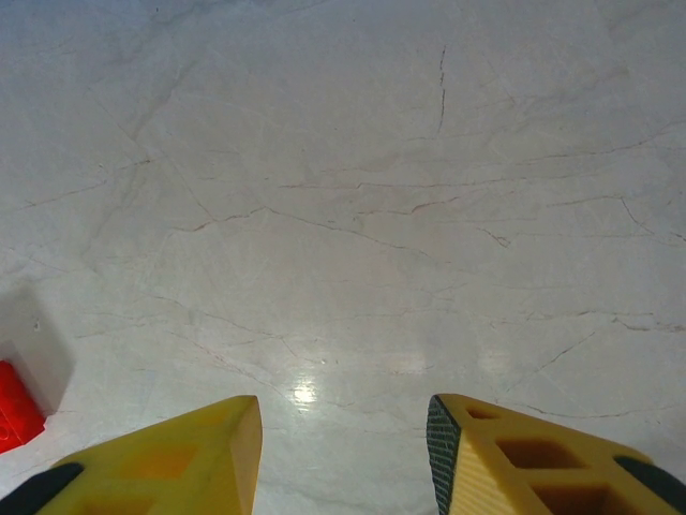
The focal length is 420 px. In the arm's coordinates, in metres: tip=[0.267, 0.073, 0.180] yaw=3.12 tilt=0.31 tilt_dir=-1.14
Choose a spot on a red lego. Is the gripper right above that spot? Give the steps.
Red lego: pixel (23, 421)
Spot straight below the gripper: (382, 267)
Error right in the picture: about -0.270 m
Error up in the picture: about -0.121 m
Picture right, in the arm's axes = (cos(yaw), sin(yaw)) = (cos(3.12), sin(3.12)) = (-1.000, 0.022)
Picture up, in the arm's axes = (-sin(yaw), cos(yaw)) = (-0.022, -1.000)
Move = error right * picture right + error up * picture up = -0.270 * (-1.000, 0.022) + (-0.121) * (-0.022, -1.000) = (0.273, 0.115) m
Target = tip + move = (0.267, 0.073) + (0.273, 0.115) = (0.540, 0.188) m
Length of the move = sqrt(0.273^2 + 0.115^2) = 0.296 m
Lined up (within 0.02 m)? 0.296 >= 0.02, so no
